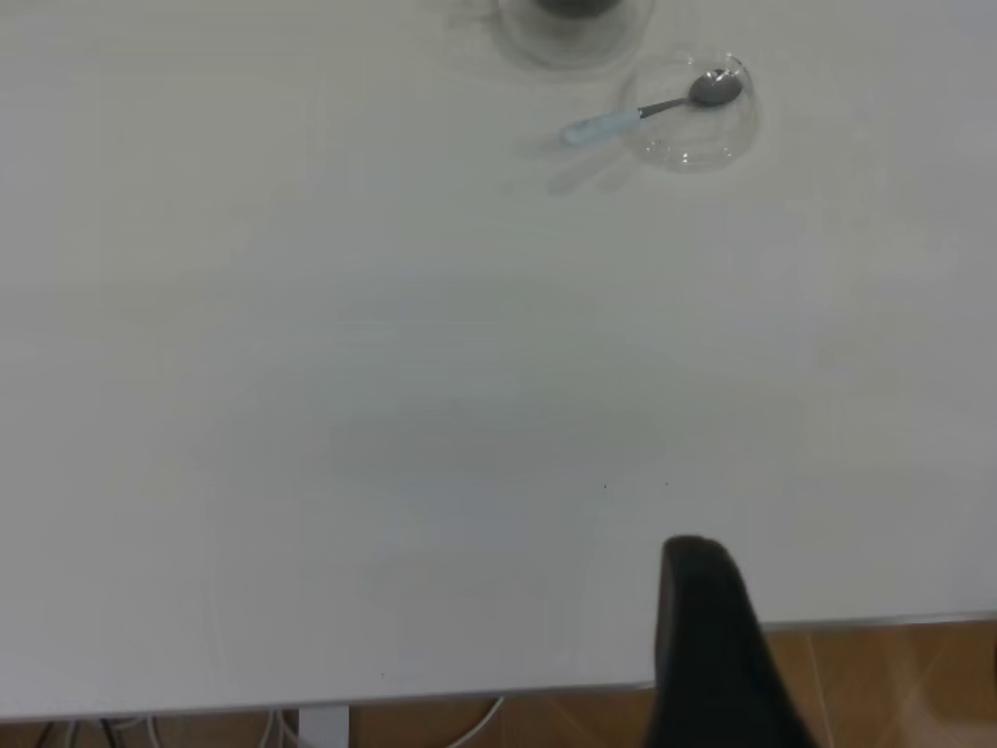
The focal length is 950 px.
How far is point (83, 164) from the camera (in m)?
0.565
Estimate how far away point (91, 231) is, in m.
0.545
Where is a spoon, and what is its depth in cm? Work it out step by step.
Position in the image: (718, 86)
Opposite edges: (561, 133), (740, 81)
Span in pixels = √((740 − 561)² + (133 − 81)²) = 186 px
Actual span ≈ 11.7 cm
Depth = focal length × actual span / span in pixels = 950 × 11.7 / 186 = 59.8 cm
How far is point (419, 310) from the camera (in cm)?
52.7
